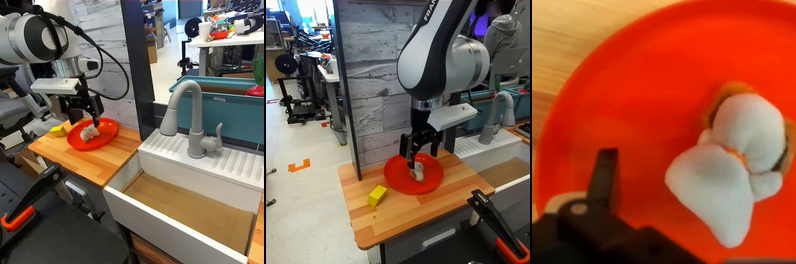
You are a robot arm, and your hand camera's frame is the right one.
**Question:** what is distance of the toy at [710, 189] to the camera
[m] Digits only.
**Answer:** 0.189

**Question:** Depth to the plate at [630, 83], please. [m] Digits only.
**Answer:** 0.216

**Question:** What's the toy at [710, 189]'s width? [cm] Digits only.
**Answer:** 5.9

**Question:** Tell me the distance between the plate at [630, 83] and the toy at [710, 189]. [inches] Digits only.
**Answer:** 2.6

